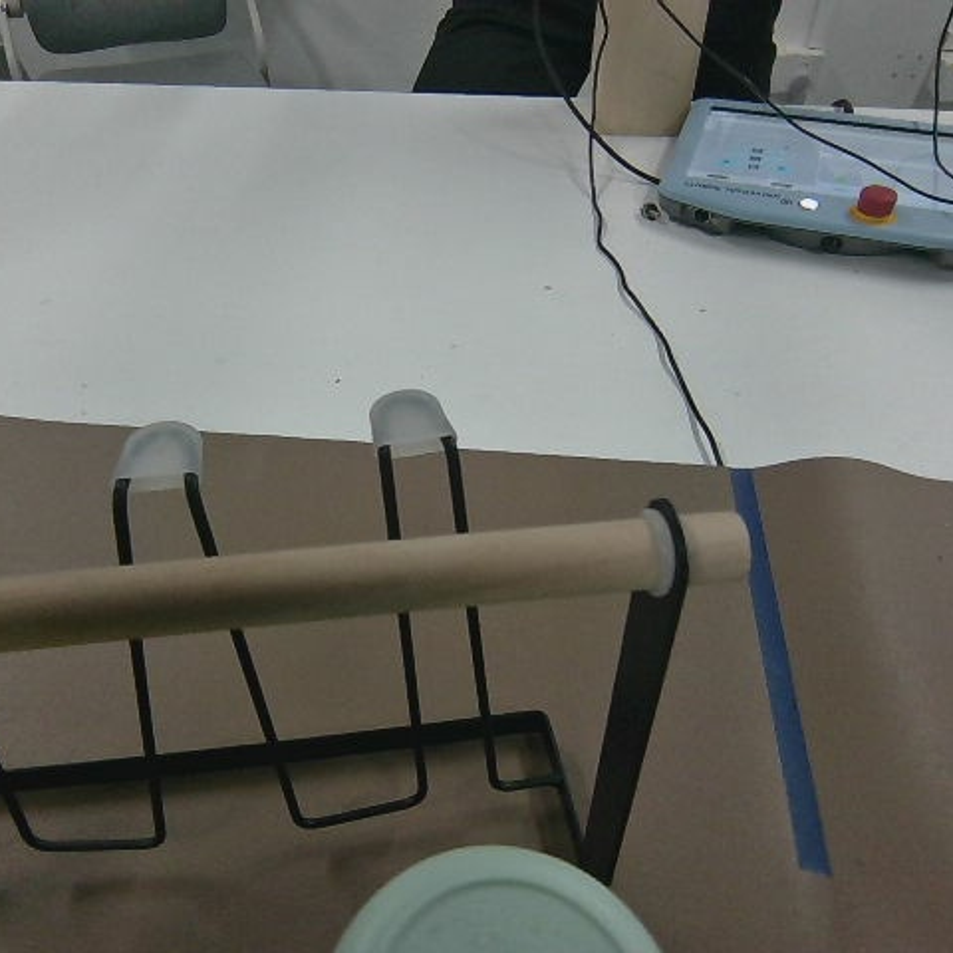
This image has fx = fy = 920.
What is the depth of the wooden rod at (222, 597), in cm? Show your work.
Actual size ≈ 1.4 cm
Edges: (219, 558), (226, 629)
Apparent size = √((226 − 219)² + (629 − 558)²) = 71 px
Distance = focal length × actual size / apparent size = 920 × 1.4 / 71 = 18.1 cm
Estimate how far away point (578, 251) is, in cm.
79.7
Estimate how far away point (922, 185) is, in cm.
80.1
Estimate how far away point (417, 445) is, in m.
0.235
